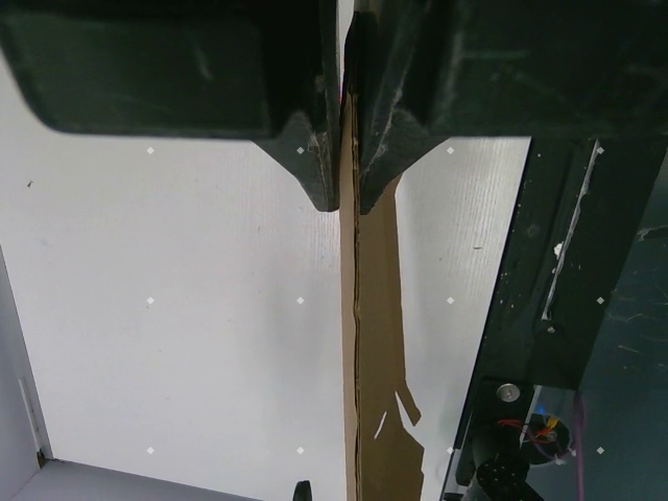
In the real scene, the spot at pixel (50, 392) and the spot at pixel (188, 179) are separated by 48.6 cm, point to point.
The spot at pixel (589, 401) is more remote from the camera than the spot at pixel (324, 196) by 41.7 cm.
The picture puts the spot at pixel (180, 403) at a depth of 65.8 cm.
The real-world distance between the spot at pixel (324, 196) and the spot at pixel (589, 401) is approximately 58.0 cm.
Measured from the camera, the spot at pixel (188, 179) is 51.3 cm away.
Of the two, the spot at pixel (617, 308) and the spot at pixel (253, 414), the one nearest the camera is the spot at pixel (617, 308).
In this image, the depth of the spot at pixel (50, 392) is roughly 69.5 cm.
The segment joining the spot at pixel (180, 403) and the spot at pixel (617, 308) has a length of 64.0 cm.
